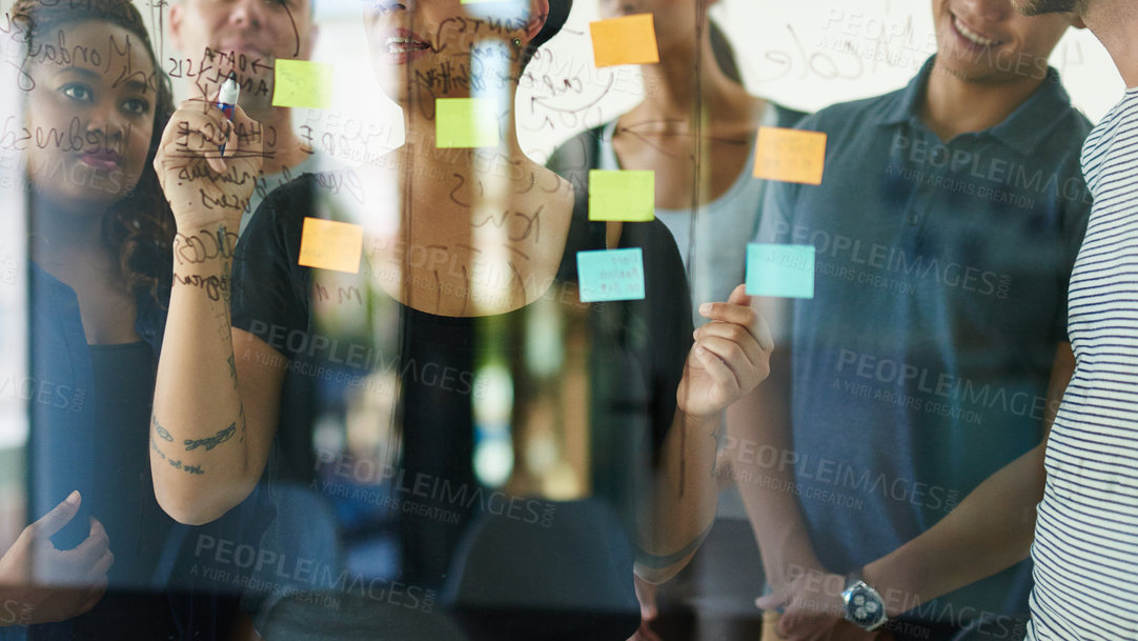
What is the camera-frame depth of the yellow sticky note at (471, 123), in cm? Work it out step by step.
Edges: (435, 123), (498, 123)
Physical size parallel to the image plane ~ 9.2 cm
Size in pixels = 498 - 435 = 63 px
Focal length ~ 1110 px
Depth = focal length * physical size / size in pixels = 1110 * 9.2 / 63 = 162.1 cm
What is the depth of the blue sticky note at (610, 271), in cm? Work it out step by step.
Edges: (577, 274), (644, 274)
Physical size parallel to the image plane ~ 9.4 cm
Size in pixels = 644 - 577 = 67 px
Depth = focal length * physical size / size in pixels = 1110 * 9.4 / 67 = 155.7 cm
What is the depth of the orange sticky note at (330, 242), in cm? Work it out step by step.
Edges: (300, 240), (362, 250)
Physical size parallel to the image plane ~ 9.2 cm
Size in pixels = sqrt((362 - 300)**2 + (250 - 240)**2) = 63 px
Depth = focal length * physical size / size in pixels = 1110 * 9.2 / 63 = 162.1 cm
